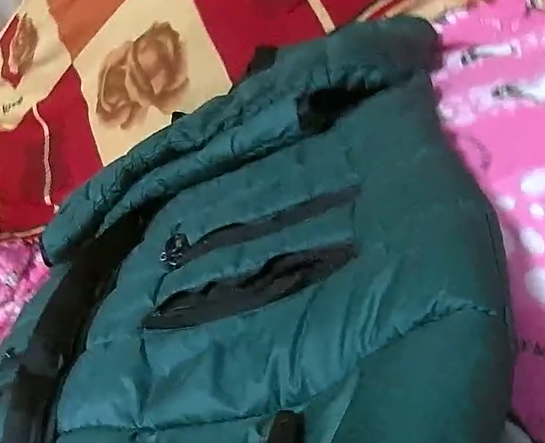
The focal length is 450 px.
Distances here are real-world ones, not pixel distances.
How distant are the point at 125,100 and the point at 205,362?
594 mm

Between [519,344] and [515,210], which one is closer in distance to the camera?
[519,344]

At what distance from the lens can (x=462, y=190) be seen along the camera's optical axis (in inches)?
5.83

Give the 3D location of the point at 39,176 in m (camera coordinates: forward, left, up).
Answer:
(0.763, 0.436, 0.102)

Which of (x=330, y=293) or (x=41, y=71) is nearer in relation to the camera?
(x=330, y=293)

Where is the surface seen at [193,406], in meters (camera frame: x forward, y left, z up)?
(0.147, 0.029, -0.063)

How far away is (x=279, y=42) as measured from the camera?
52.6 cm

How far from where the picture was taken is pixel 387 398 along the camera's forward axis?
8.4cm

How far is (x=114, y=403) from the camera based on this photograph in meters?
0.17

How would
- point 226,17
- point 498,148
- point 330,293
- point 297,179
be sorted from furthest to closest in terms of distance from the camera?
point 226,17 > point 297,179 > point 498,148 > point 330,293

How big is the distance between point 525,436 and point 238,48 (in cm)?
54.8

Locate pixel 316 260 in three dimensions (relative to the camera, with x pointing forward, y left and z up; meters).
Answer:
(0.167, -0.016, -0.014)

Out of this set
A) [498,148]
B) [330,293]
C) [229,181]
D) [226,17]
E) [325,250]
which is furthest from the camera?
[226,17]

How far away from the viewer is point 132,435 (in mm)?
158

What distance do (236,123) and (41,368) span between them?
0.675 ft

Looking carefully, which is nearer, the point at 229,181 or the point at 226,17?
the point at 229,181

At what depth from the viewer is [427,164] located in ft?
0.57

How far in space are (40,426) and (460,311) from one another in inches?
8.28

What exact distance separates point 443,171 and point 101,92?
0.66m

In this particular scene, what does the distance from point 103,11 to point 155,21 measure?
0.13 m

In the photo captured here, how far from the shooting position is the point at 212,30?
0.56m

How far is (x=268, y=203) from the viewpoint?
0.23m

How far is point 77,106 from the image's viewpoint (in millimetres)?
727
